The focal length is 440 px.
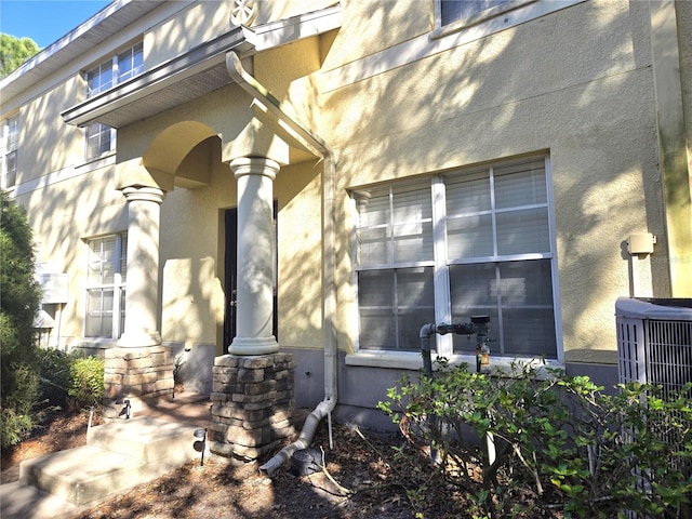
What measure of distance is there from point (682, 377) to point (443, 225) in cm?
265

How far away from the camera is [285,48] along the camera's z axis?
493 cm

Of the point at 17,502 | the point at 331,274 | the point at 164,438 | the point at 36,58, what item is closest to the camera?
the point at 17,502

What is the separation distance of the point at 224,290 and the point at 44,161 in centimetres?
626

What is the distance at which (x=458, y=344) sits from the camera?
4621mm

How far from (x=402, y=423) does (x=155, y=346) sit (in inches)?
162

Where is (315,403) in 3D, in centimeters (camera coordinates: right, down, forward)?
(-37, 174, 529)

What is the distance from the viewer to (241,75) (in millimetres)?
4105

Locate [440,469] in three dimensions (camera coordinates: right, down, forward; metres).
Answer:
(0.60, 1.33, 2.78)

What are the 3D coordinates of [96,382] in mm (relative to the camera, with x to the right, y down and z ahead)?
(-3342, 1646, 5891)

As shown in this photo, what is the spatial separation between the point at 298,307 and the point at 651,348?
3.85m

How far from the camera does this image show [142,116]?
5555 mm

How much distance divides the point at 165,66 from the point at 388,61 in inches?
97.2

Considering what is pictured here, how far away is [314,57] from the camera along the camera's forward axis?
5.50 meters

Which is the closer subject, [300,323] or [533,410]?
[533,410]

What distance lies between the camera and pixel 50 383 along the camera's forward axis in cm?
586

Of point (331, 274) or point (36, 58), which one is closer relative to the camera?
point (331, 274)

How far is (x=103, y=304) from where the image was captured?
8.21 m

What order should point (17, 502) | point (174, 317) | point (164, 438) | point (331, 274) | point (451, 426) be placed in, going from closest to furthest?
1. point (451, 426)
2. point (17, 502)
3. point (164, 438)
4. point (331, 274)
5. point (174, 317)

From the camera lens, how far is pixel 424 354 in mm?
3861

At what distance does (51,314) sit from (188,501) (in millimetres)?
7102

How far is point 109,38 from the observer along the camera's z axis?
845cm

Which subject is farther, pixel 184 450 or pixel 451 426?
pixel 184 450
